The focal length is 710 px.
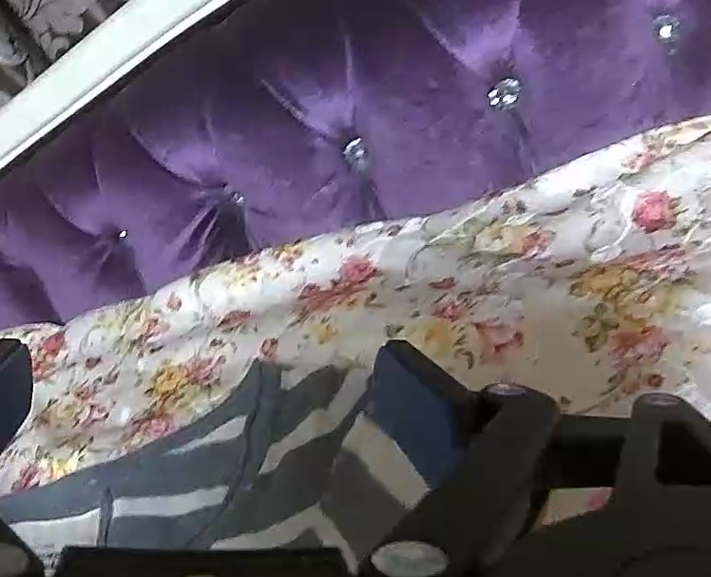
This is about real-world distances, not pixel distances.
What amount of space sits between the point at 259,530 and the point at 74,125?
31.7 cm

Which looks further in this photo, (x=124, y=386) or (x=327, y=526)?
(x=124, y=386)

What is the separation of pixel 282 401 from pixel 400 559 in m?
0.274

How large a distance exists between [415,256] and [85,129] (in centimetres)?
24.2

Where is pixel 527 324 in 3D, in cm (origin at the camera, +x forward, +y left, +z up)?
(30.2, -7.5, -1.7)

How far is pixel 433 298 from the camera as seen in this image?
34.6cm

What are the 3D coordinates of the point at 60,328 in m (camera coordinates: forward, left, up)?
(0.524, 0.229, -0.035)

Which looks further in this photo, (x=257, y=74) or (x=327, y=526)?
(x=257, y=74)

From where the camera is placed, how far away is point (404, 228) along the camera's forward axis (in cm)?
40.7

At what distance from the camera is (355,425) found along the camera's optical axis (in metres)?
0.301

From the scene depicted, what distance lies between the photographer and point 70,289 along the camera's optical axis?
1.684ft

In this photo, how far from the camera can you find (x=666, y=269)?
0.948 feet

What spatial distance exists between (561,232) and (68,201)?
32.9 cm

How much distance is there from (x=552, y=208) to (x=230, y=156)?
0.192 m

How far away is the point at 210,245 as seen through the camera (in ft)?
1.500

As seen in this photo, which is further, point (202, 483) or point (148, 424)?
point (148, 424)

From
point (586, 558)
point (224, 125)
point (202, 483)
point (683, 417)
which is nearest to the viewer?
point (586, 558)

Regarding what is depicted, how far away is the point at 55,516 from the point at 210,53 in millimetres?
279

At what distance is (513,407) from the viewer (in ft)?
0.327

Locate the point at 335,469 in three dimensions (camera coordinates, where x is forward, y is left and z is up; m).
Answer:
(0.288, 0.006, -0.075)

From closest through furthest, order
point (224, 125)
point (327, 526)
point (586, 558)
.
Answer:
1. point (586, 558)
2. point (327, 526)
3. point (224, 125)

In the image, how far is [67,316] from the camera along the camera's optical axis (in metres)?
0.528

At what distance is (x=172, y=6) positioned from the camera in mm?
405
